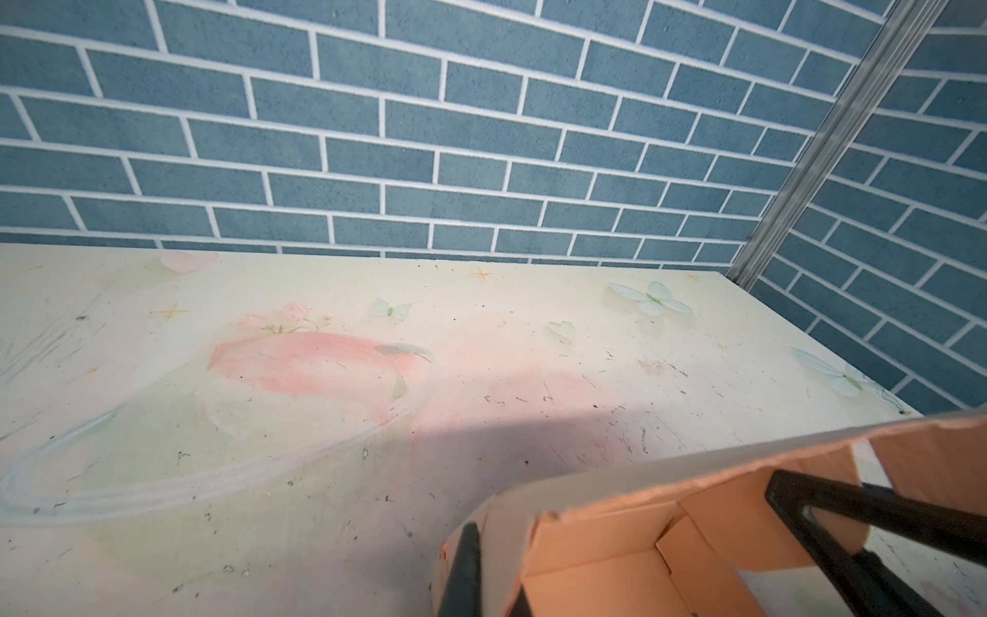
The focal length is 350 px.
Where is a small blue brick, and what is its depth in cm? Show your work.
Pixel: (354, 62)
Opposite edges: (319, 57), (439, 77)
Span in pixels = sqrt((439 - 319)^2 + (77 - 57)^2) = 122 px
Actual span: about 11.8 cm
Distance = focal length * actual span / span in pixels = 350 * 11.8 / 122 = 33.9 cm
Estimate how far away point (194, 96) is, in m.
0.336
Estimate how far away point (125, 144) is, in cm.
34.4
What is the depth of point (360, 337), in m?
0.338
